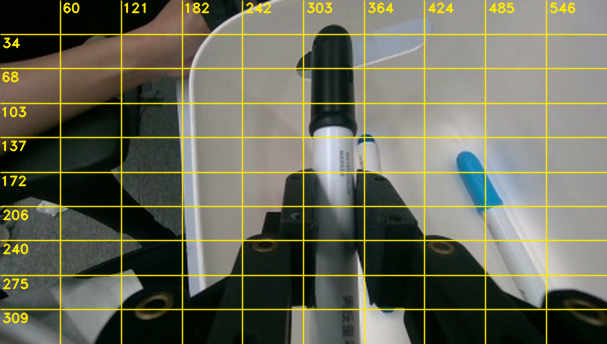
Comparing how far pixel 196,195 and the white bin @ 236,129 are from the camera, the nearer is pixel 196,195.
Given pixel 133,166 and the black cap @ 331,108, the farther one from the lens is pixel 133,166.
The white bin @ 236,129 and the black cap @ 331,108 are 8 cm apart.
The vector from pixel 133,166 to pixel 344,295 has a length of 123 cm.
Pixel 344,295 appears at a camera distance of 9 cm.
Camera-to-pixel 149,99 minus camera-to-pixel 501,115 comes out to 105 cm.
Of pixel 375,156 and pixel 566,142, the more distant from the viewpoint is pixel 375,156.
